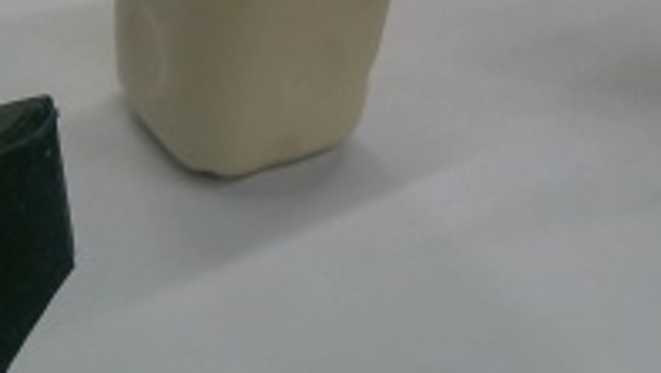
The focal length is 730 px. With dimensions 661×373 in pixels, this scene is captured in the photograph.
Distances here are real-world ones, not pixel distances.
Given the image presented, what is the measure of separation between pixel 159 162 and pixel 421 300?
4.31 inches

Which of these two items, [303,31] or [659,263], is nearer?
[303,31]

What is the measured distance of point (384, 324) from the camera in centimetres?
23.4

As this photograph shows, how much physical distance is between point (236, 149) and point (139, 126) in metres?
0.056

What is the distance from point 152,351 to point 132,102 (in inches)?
4.30

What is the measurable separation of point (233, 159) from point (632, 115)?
0.712 ft

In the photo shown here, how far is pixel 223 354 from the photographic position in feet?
0.707

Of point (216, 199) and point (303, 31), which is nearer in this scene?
point (303, 31)

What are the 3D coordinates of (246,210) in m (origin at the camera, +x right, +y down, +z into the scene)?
(-0.030, 0.008, 0.264)

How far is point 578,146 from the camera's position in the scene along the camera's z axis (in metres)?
0.334

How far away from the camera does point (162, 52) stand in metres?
0.246

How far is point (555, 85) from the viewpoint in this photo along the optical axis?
37.7 centimetres

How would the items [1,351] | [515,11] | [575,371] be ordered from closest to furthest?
[1,351] → [575,371] → [515,11]

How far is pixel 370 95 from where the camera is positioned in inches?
13.36

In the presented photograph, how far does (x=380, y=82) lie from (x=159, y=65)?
13.0 cm

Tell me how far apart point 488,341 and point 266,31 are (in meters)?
0.121

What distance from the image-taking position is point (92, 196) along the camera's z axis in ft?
0.840

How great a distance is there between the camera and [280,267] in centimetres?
24.6

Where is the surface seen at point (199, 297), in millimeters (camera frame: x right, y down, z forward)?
(-40, 34, 231)

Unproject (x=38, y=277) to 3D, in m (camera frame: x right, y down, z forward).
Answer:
(-0.034, 0.010, 0.087)

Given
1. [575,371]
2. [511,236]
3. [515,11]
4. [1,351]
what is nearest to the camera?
[1,351]

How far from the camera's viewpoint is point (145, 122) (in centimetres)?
27.7

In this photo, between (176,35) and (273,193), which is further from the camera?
(273,193)
